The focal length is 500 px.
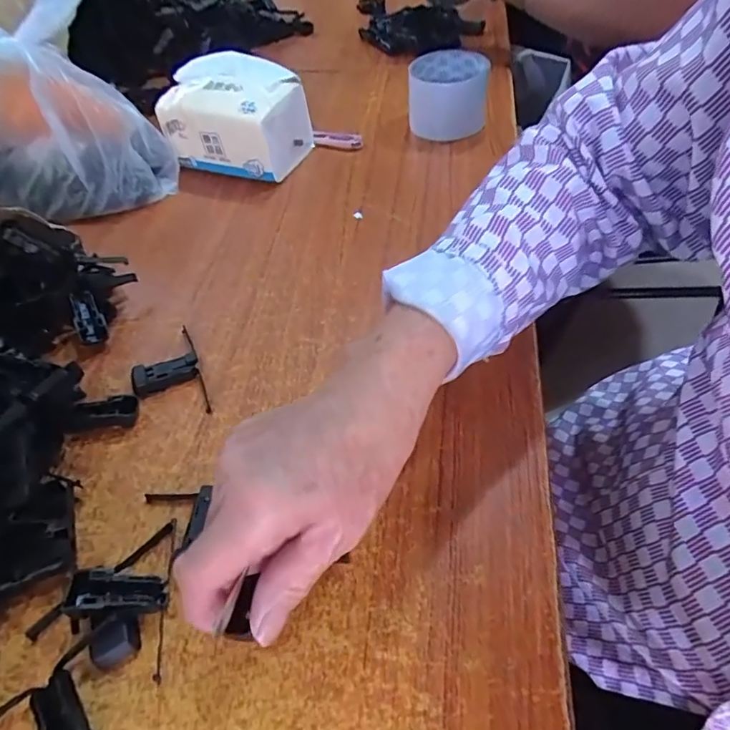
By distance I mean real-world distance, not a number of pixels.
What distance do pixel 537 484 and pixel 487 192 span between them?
176 mm

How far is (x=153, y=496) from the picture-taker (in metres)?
0.308

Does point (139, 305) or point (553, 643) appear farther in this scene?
point (139, 305)

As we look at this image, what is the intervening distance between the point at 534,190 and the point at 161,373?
0.901 ft

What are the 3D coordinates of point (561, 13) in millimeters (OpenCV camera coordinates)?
(231, -414, 586)

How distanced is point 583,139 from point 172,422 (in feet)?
1.031

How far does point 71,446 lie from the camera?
0.340m

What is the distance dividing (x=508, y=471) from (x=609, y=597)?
10.8 centimetres

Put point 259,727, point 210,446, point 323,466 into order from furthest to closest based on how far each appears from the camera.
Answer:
point 210,446 → point 259,727 → point 323,466

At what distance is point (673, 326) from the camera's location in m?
0.990

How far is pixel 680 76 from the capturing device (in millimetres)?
230

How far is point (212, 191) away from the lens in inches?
20.79

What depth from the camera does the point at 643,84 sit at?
0.820 ft

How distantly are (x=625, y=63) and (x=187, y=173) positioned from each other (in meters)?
0.426

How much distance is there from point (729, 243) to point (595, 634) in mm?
266

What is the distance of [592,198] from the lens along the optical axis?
28.1cm

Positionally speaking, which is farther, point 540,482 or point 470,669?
point 540,482

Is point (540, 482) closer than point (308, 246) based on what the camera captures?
Yes

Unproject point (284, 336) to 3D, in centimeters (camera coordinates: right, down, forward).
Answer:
(-6.3, -2.3, 38.9)

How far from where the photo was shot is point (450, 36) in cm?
71.1

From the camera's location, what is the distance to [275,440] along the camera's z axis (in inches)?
8.60

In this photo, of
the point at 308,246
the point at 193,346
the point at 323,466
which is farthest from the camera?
the point at 308,246

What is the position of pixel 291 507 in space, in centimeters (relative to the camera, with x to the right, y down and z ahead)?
(-3.0, 5.7, 20.1)
